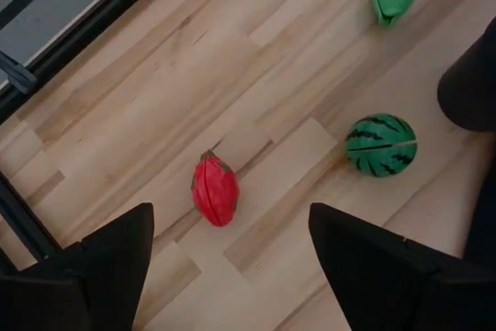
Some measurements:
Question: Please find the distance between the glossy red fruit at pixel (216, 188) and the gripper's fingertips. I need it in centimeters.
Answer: 17.9 cm.

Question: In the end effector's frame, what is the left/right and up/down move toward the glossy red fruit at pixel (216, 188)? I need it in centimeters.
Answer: Left: 0.2 cm, then down: 6.2 cm.

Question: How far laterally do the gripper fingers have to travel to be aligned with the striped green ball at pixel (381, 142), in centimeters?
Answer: Right: 15.0 cm.

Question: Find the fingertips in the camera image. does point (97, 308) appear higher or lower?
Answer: Lower.

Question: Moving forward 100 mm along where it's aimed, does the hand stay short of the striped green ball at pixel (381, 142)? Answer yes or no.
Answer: Yes.

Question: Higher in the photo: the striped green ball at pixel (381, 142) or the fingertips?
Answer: The striped green ball at pixel (381, 142).

